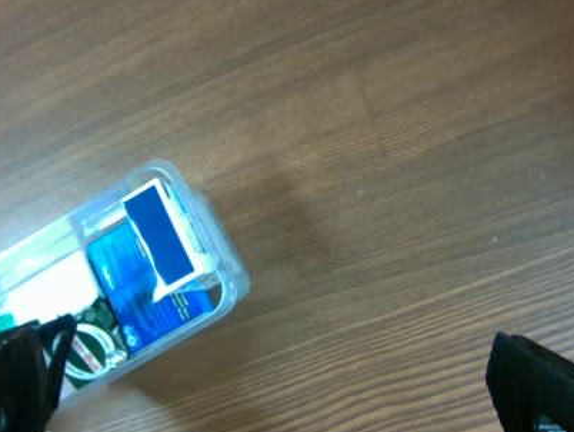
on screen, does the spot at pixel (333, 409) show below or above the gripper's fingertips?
In the picture, the spot at pixel (333, 409) is below the gripper's fingertips.

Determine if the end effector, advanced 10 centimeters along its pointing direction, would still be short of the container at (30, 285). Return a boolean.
True

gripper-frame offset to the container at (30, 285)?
Shift 23.5 centimeters to the left, 19.7 centimeters down and 28.1 centimeters forward.

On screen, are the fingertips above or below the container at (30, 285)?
In the photo, the fingertips are below the container at (30, 285).

